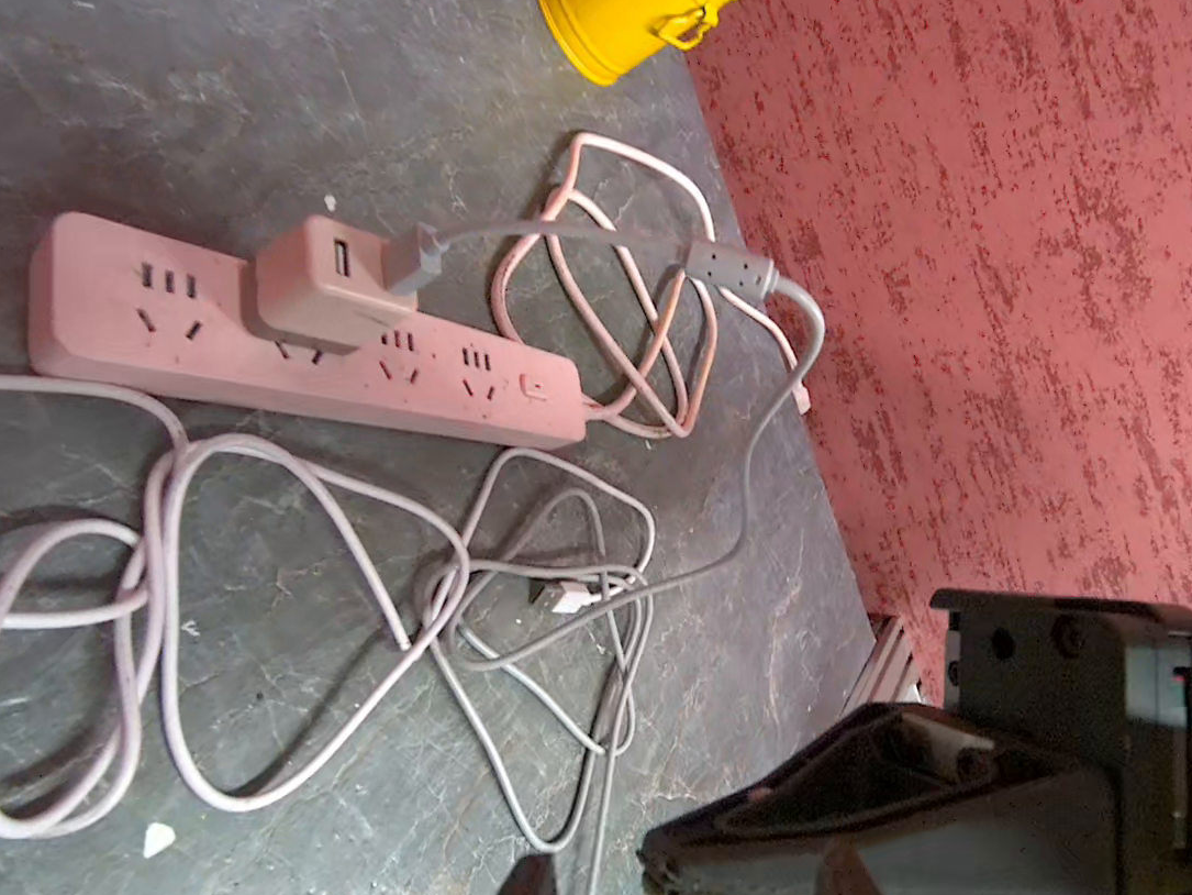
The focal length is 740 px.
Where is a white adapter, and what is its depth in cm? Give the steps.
Position in the image: (323, 269)
Opposite edges: (323, 346), (347, 226)
Size in the image = sqrt((347 - 323)^2 + (346 - 226)^2) = 122 px
Real size ≈ 4.2 cm
Distance from the camera = focal length * real size / size in the image = 740 * 4.2 / 122 = 25.5 cm
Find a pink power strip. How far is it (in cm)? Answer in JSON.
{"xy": [140, 301], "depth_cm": 23.1}
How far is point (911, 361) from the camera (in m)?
0.752
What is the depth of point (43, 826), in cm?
19.0
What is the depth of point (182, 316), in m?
0.241
